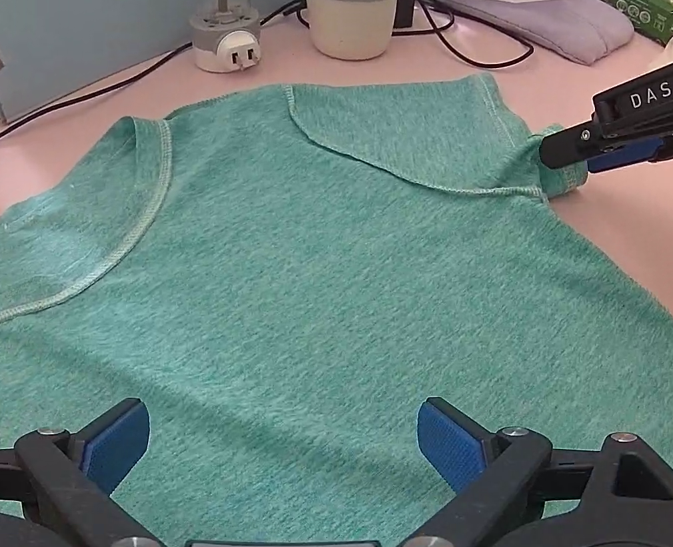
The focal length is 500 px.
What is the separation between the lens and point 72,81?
349 mm

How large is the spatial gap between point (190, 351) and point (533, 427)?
150 millimetres

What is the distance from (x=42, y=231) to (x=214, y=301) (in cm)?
11.9

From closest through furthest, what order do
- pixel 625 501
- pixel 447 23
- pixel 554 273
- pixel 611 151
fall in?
pixel 625 501 → pixel 611 151 → pixel 554 273 → pixel 447 23

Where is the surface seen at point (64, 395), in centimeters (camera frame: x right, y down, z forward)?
(-11.6, 5.3, 18.8)

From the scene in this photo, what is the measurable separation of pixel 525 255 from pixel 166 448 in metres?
0.198

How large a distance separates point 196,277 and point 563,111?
1.037 feet

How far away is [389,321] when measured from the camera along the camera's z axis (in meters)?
0.223

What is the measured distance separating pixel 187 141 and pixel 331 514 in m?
0.241

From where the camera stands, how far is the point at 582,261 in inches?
9.57

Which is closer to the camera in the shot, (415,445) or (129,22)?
(415,445)

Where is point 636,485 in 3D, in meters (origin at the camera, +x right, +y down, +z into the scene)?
(0.061, 0.041, 0.080)

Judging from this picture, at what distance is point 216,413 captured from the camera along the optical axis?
0.183 meters

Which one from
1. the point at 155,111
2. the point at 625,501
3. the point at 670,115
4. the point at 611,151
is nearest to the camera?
the point at 625,501

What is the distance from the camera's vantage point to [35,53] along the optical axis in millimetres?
308

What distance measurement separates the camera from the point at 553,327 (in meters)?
0.224

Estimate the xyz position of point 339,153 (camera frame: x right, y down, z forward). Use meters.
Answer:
(0.003, -0.072, 0.293)

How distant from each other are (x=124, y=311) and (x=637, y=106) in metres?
0.254

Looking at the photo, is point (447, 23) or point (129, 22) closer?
point (129, 22)

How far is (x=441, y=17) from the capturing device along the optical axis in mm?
474

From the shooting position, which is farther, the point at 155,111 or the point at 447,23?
the point at 447,23

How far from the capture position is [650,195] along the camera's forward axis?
0.302 metres

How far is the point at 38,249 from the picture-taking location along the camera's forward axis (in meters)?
0.240
